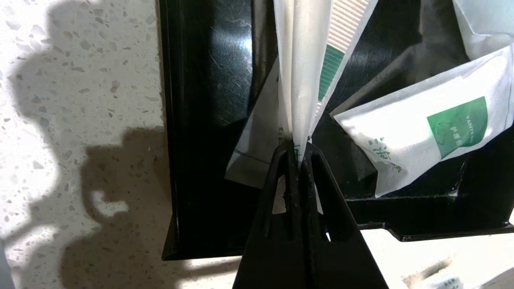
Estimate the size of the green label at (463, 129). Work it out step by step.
Real span ≈ 2.3 cm
Edge pixels: (455, 106), (470, 146)
Span in the image = √((470 - 455)² + (146 - 106)²) = 43 px
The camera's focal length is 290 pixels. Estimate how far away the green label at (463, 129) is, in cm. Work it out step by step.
Distance from the camera = focal length × real span / span in the image = 290 × 2.3 / 43 = 15.5 cm
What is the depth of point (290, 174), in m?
0.110
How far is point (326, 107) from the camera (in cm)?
17.3
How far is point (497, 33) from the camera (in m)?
0.144
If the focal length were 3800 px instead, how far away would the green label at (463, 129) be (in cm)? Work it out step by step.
Distance from the camera = focal length × real span / span in the image = 3800 × 2.3 / 43 = 203.3 cm
